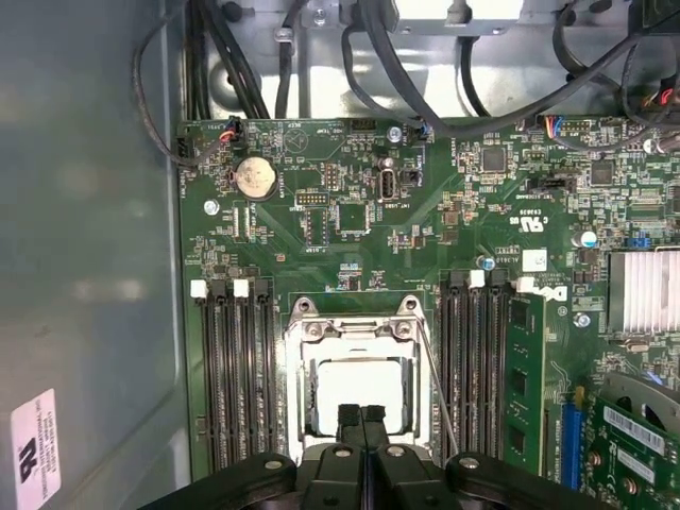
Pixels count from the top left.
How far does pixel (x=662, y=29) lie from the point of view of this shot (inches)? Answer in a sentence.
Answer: Looking through the camera, pixel (x=662, y=29) is about 6.6 inches away.
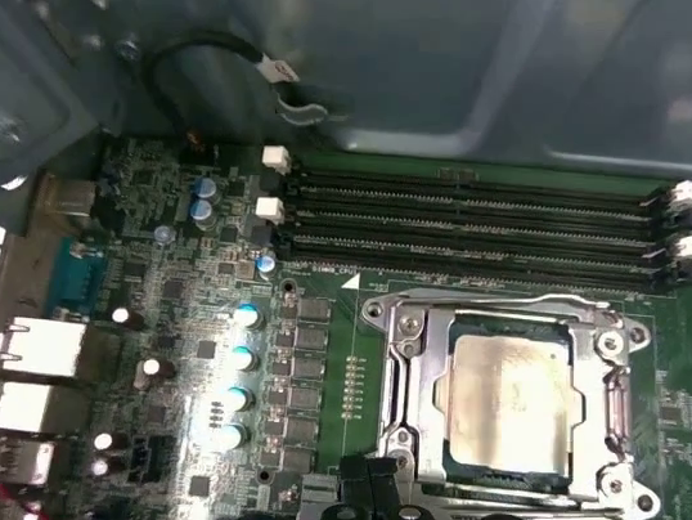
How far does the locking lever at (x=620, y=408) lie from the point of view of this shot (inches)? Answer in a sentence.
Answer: Looking through the camera, the locking lever at (x=620, y=408) is about 6.7 inches away.
